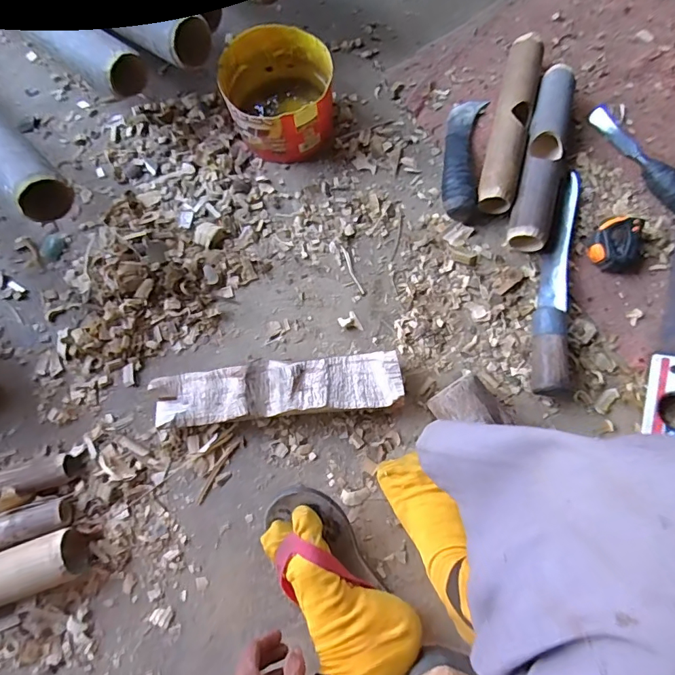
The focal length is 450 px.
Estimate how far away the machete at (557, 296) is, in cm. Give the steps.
Endpoints: (570, 172), (558, 394)
Real size ≈ 29.5 cm
Apparent size = √((570 − 558)² + (394 − 172)²) = 222 px
Depth = focal length × real size / apparent size = 450 × 29.5 / 222 = 59.8 cm
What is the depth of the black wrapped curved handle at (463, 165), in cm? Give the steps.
Endpoints: (470, 100), (461, 223)
Real size ≈ 17.8 cm
Apparent size = √((470 − 461)² + (223 − 100)²) = 123 px
Depth = focal length × real size / apparent size = 450 × 17.8 / 123 = 65.1 cm
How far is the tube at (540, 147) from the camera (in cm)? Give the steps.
Endpoints: (566, 64), (525, 252)
Real size ≈ 27.2 cm
Apparent size = √((566 − 525)² + (252 − 64)²) = 192 px
Depth = focal length × real size / apparent size = 450 × 27.2 / 192 = 63.8 cm
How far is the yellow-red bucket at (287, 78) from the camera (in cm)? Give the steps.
Endpoints: (276, 23), (276, 163)
Real size ≈ 20.4 cm
Apparent size = 163 − 23 = 140 px
Depth = focal length × real size / apparent size = 450 × 20.4 / 140 = 65.6 cm
